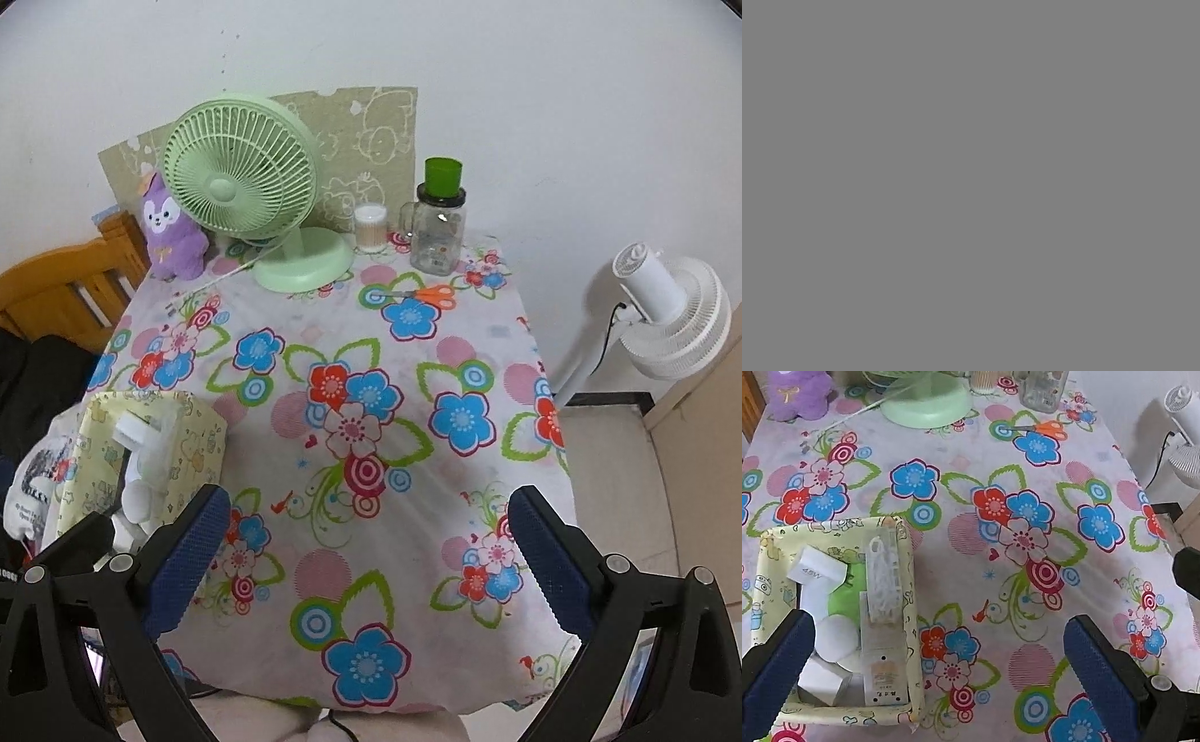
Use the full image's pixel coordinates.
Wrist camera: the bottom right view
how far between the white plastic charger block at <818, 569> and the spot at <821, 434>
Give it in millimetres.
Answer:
~313 millimetres
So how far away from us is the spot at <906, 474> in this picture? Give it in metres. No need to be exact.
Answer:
~0.46 metres
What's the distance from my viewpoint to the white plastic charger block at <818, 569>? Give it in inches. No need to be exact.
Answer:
~12 inches
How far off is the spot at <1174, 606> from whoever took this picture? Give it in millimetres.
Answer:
~393 millimetres
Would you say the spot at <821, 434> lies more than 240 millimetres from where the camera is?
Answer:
Yes
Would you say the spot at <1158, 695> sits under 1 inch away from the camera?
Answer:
No
